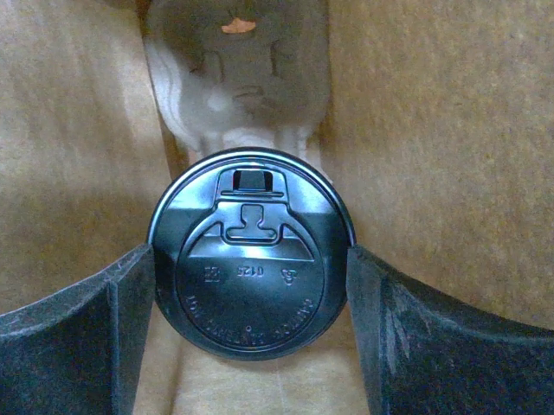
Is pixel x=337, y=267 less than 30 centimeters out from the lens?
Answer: yes
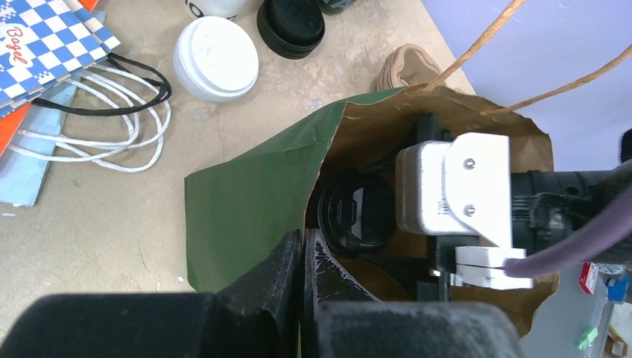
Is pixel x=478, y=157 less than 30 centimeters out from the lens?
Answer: yes
